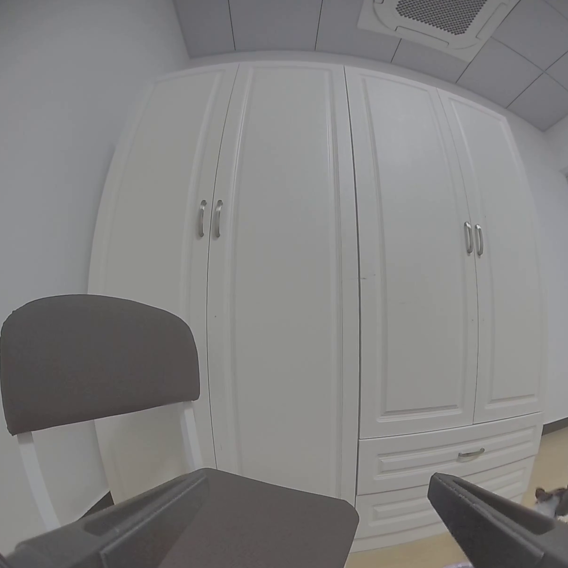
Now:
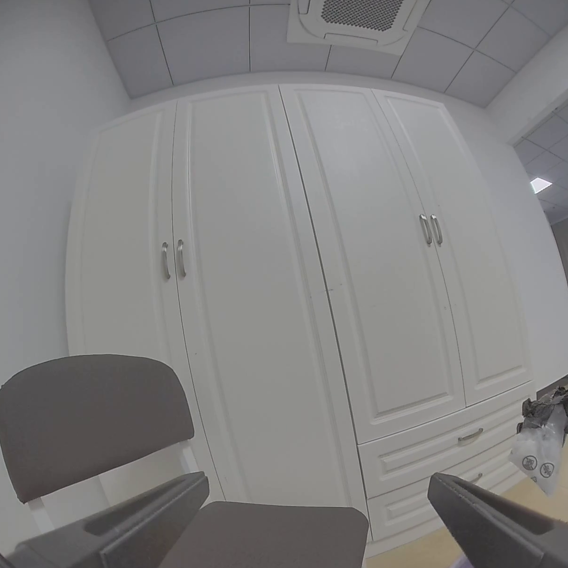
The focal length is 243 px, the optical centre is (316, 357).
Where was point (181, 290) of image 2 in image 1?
[212, 250]
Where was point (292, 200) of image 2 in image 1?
[340, 182]
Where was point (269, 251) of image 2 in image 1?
[308, 227]
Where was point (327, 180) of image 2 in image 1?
[379, 168]
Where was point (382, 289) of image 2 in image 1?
[415, 288]
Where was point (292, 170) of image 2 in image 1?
[345, 152]
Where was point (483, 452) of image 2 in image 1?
[479, 473]
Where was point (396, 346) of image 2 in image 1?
[417, 348]
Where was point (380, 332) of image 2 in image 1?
[405, 330]
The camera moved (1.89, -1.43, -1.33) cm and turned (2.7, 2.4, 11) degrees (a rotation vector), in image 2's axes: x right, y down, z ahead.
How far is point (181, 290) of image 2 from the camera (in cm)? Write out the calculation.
Same point in image 1: (212, 250)
Lens distortion: too large to triangulate
Depth by eye ≈ 59.2 cm
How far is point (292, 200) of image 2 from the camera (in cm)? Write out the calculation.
Same point in image 1: (340, 182)
Lens distortion: too large to triangulate
Depth by eye ≈ 63.9 cm
